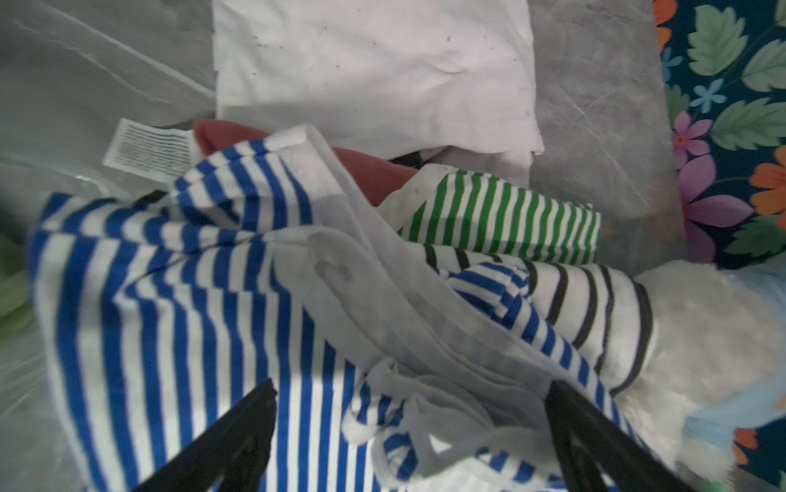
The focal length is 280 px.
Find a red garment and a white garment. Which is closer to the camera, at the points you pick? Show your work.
Red garment: at (380, 176), depth ≈ 16.2 cm
White garment: at (407, 76), depth ≈ 20.3 cm
Comparison: 16.2 < 20.3
Closer: red garment
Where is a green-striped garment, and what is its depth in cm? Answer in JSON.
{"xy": [479, 214], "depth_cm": 15.3}
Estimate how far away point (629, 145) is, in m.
0.288
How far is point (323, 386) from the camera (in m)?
0.111
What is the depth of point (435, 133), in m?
0.199
